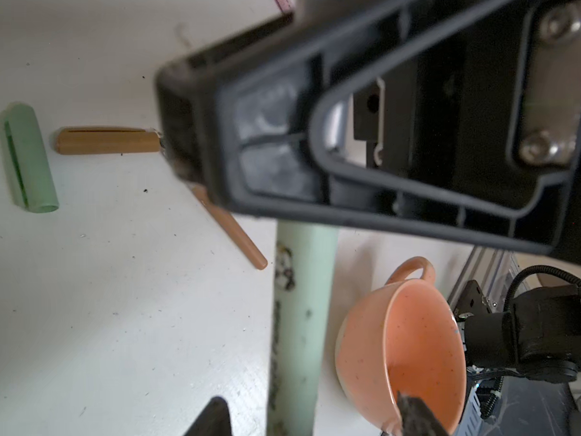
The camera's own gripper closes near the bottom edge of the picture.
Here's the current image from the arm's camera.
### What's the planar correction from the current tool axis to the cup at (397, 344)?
84 millimetres right, then 156 millimetres down.

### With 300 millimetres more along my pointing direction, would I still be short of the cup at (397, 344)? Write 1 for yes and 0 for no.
0

